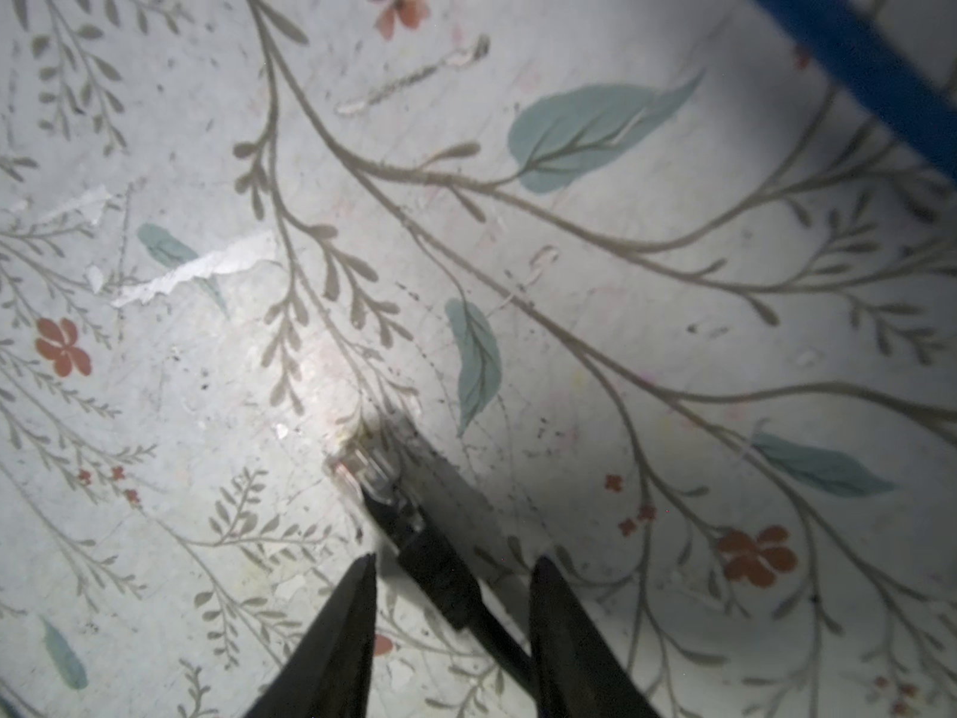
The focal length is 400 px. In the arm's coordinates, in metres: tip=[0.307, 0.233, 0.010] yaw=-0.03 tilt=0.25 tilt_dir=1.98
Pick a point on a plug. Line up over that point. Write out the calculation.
Plug: pixel (372, 465)
Where the gripper would land: (448, 580)
Error right in the image ≈ -0.018 m
Error up in the image ≈ 0.025 m
Image right, in the arm's axes = (cos(yaw), sin(yaw)) = (cos(-0.03), sin(-0.03)) = (1.000, -0.030)
Image up, in the arm's axes = (-sin(yaw), cos(yaw)) = (0.030, 1.000)
Move = error right × image right + error up × image up = -0.018 × (1.000, -0.030) + 0.025 × (0.030, 1.000) = (-0.017, 0.026) m
Goal = tip + move = (0.307, 0.233) + (-0.017, 0.026) = (0.290, 0.259) m
Distance to move = √((-0.017)² + 0.026²) = 0.031 m
Already lined up (within 0.02 m)? 0.031 ≥ 0.02, so no
